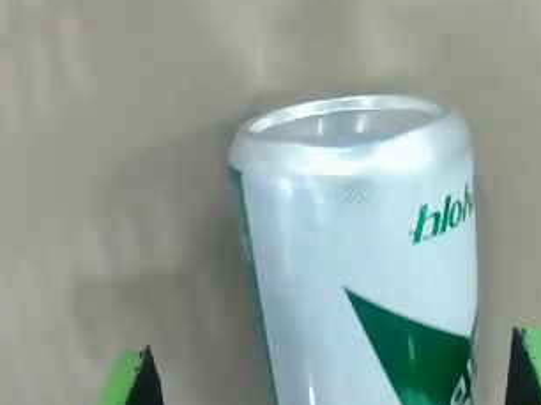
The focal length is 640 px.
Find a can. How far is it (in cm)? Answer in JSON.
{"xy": [356, 191], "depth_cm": 11.6}
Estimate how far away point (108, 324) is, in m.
0.182
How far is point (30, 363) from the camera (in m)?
0.188
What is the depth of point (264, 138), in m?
0.129
